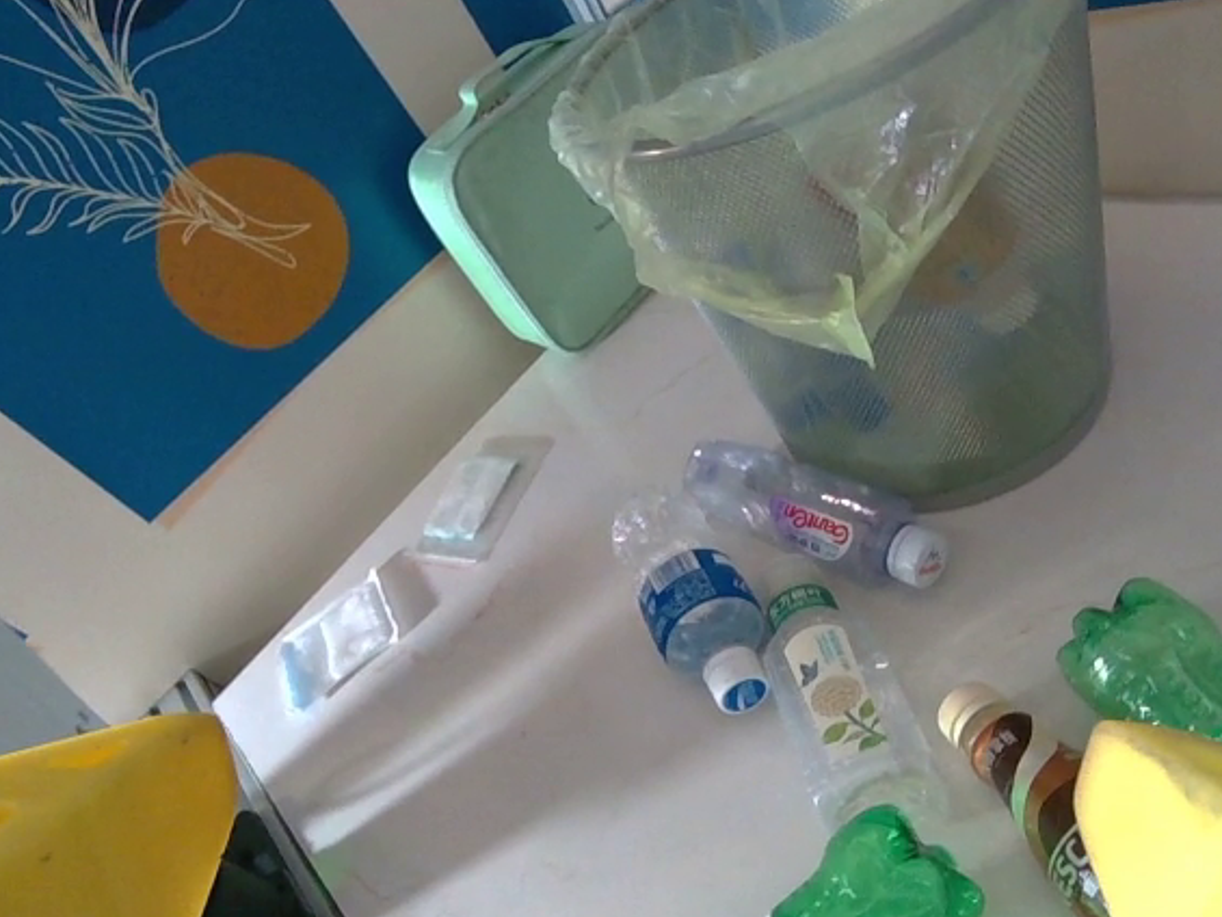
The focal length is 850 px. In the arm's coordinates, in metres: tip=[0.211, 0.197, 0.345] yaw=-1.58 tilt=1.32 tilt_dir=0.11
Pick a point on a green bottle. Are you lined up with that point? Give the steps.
Green bottle: at (887, 905)
Going straight down, the gripper lands: below the image
Error right in the image ≈ -0.032 m
Error up in the image ≈ 0.078 m
Image right, in the arm's axes = (cos(yaw), sin(yaw)) = (cos(-1.58), sin(-1.58)) = (-0.009, -1.000)
Image up, in the arm's axes = (-sin(yaw), cos(yaw)) = (1.000, -0.009)
Move = error right * image right + error up * image up = -0.032 * (-0.009, -1.000) + 0.078 * (1.000, -0.009) = (0.078, 0.031) m
Target = tip + move = (0.211, 0.197) + (0.078, 0.031) = (0.289, 0.228) m
Length of the move = sqrt(0.078^2 + 0.031^2) = 0.084 m
Lined up (within 0.02 m)? 0.084 >= 0.02, so no
